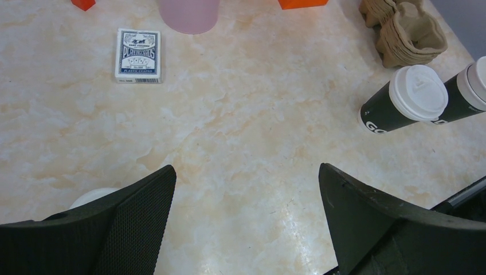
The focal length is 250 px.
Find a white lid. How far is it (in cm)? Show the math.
Location: (419, 97)
Endpoints: (401, 68), (435, 118)
Size in the image = √((435 - 401)² + (118 - 68)²) = 60 px
Physical size ≈ 8.7 cm
Distance = focal length · physical size / size in the image = 250 · 8.7 / 60 = 36.2 cm
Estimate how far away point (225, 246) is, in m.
0.34
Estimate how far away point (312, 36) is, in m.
0.51
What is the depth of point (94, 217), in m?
0.07
